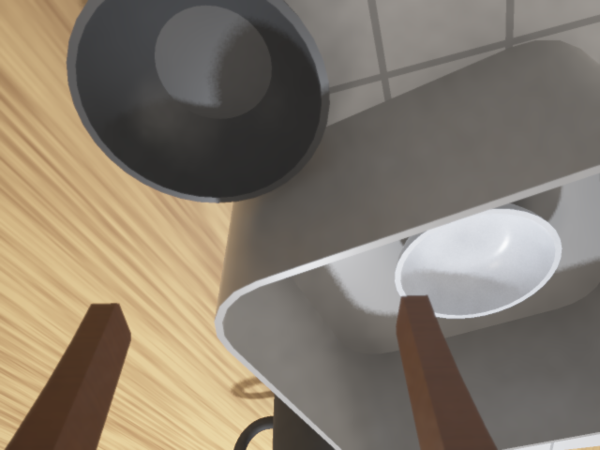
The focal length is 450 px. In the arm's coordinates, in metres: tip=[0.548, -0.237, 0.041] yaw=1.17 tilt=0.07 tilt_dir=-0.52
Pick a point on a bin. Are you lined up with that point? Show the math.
Bin: at (406, 189)
Where the gripper would land: (276, 93)
Gap right in the image: about 0.046 m
Gap up in the image: about -0.010 m
Image right, in the arm's axes = (cos(yaw), sin(yaw)) = (cos(1.17), sin(1.17)) = (0.390, 0.921)
Image up, in the arm's axes = (-sin(yaw), cos(yaw)) = (-0.921, 0.390)
Move = gap right * image right + gap up * image up = 0.046 * (0.390, 0.921) + (-0.010) * (-0.921, 0.390) = (0.027, 0.038) m
Goal = tip + move = (0.548, -0.237) + (0.027, 0.038) = (0.575, -0.199) m
Distance to move = sqrt(0.027^2 + 0.038^2) = 0.047 m
Lined up (within 0.02 m)? 0.047 >= 0.02, so no
